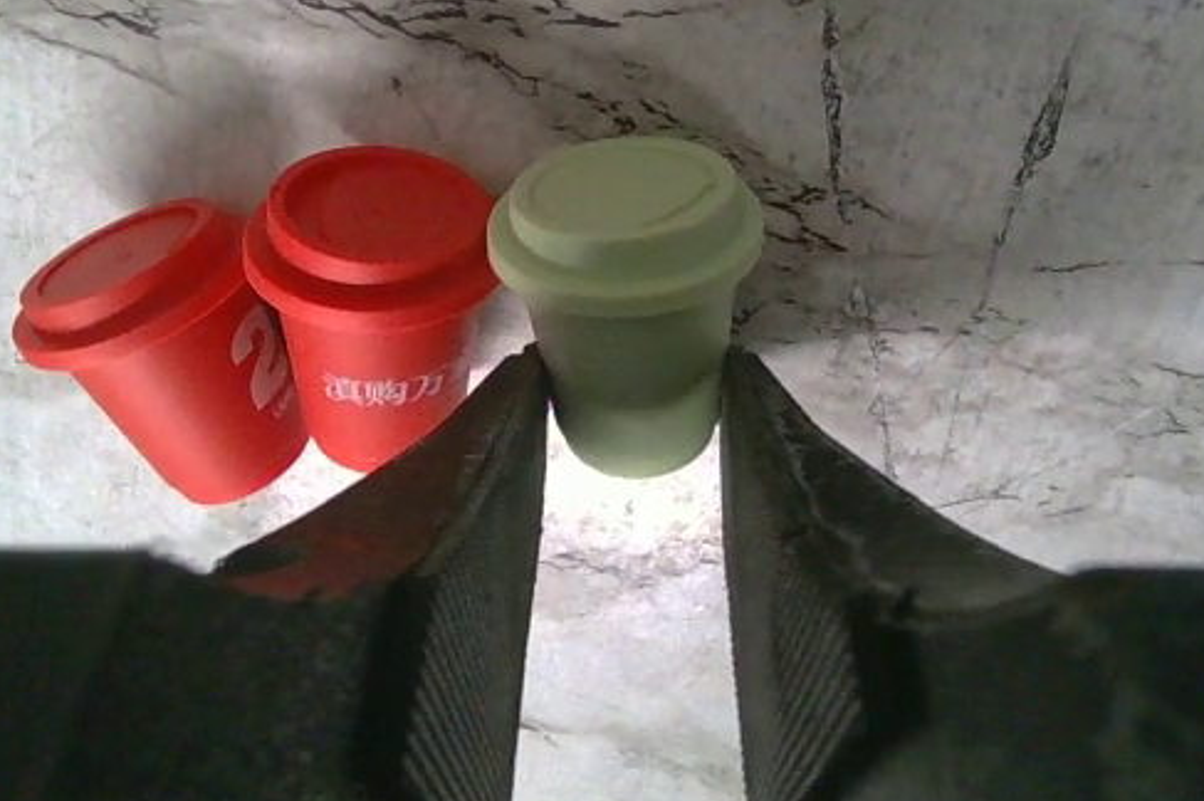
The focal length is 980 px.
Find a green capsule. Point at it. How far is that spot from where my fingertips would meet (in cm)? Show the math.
Where the fingertips would meet: pixel (611, 380), depth ≈ 14.9 cm
Green capsule: pixel (624, 270), depth ≈ 11.8 cm
Ahead = object depth - fingertip depth = 11.8 - 14.9 = -3.1 cm
Right of the fingertips ≈ 0.3 cm
Down from the fingertips ≈ -1.7 cm
Straight-line distance = sqrt(ahead^2 + right^2 + down^2) = sqrt((-3.1)^2 + 0.3^2 + (-1.7)^2) = 3.5 cm
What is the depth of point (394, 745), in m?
0.058
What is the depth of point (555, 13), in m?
0.140
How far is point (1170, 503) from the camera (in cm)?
15.7
